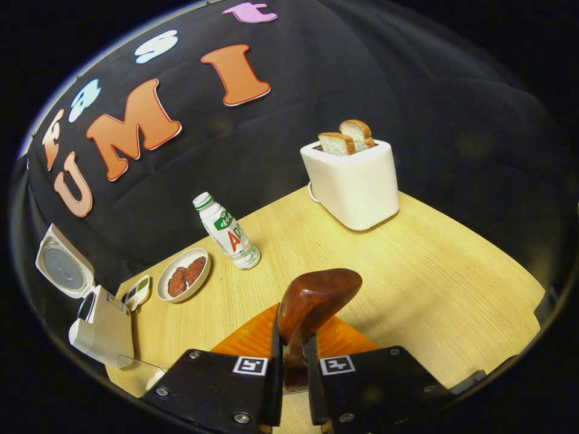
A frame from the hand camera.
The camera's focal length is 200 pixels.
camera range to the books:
Books not found.
the spot at 281,231 vs the bottle nearer:
The bottle.
depth at the spot at 319,240:
15.7in.
the spot at 177,222 observed depth:
25.9in.
